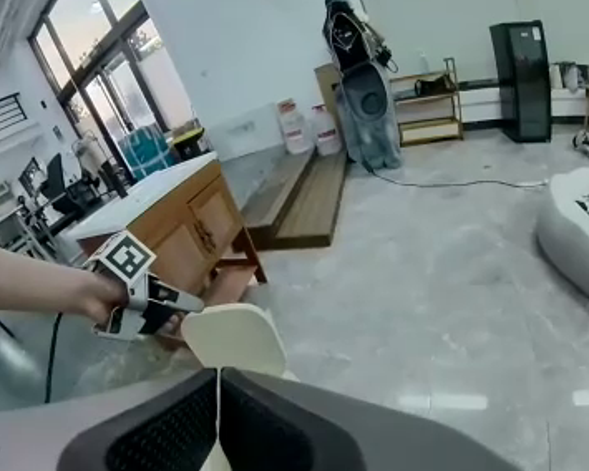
[request] Does the surface at (374, 181) or the surface at (203, 135) sit farther from the camera? Reply in plain English.
[reply] The surface at (203, 135).
[request] Which of the surface at (57, 206) or the surface at (413, 106) is the shorter distance from the camera? Reply in plain English.
[reply] The nearer one is the surface at (57, 206).
[request] How far do you reckon the surface at (15, 85) is from the surface at (57, 188)? Reply in plain English.
[reply] Around 5.79 meters.
